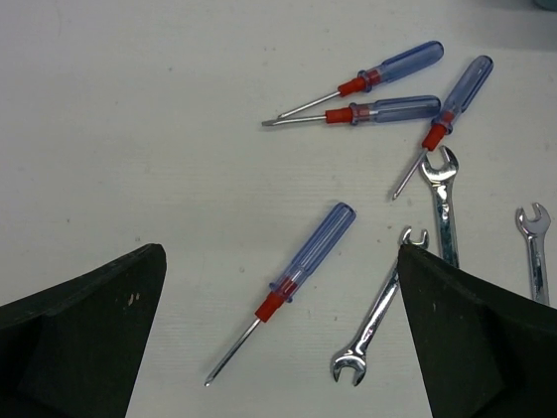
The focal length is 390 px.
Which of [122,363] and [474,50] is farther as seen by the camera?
[474,50]

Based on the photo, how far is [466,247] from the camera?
338 mm

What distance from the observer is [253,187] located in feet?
1.116

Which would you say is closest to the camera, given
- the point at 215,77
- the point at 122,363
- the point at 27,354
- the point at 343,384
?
the point at 27,354

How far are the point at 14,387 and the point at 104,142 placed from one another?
30.2 centimetres

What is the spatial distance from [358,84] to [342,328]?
0.692 ft

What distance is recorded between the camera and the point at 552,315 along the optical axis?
0.251 ft

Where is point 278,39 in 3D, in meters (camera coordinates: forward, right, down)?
(0.352, 0.000, -0.154)

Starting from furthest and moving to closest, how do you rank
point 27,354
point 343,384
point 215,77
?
point 215,77 → point 343,384 → point 27,354

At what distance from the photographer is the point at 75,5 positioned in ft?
1.156

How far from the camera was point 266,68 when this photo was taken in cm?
34.9

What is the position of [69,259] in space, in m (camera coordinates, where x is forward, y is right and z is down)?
(0.334, -0.177, 0.043)

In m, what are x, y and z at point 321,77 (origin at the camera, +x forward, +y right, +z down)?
(0.349, 0.039, -0.118)

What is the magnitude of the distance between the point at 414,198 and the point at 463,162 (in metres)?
0.057

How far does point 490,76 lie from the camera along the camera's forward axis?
351mm

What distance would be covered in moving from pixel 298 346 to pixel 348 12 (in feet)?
0.995

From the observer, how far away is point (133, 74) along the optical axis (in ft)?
1.141

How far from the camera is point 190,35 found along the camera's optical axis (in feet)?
1.152

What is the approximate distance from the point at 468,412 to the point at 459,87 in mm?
318

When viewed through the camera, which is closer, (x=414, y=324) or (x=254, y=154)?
(x=414, y=324)

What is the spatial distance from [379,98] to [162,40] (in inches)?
7.97

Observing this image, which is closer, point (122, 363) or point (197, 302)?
point (122, 363)

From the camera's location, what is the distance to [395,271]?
33.3cm
